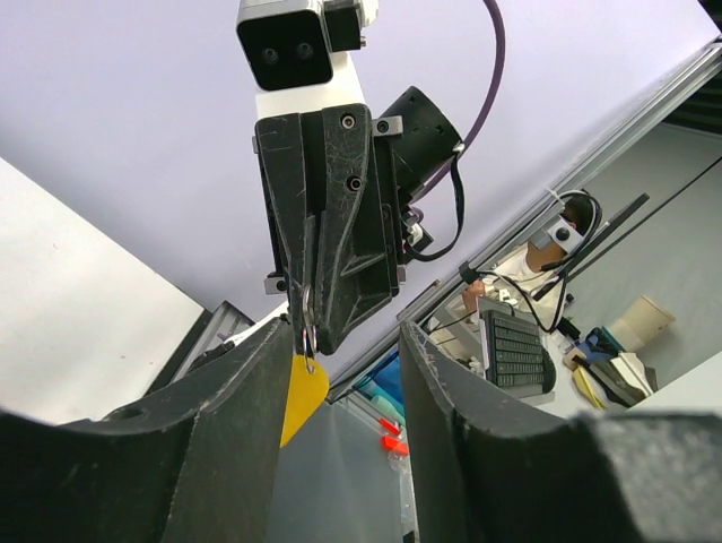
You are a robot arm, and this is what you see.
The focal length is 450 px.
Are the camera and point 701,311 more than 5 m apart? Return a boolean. False
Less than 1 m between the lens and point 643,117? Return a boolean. True
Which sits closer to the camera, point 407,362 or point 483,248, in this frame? Point 407,362.
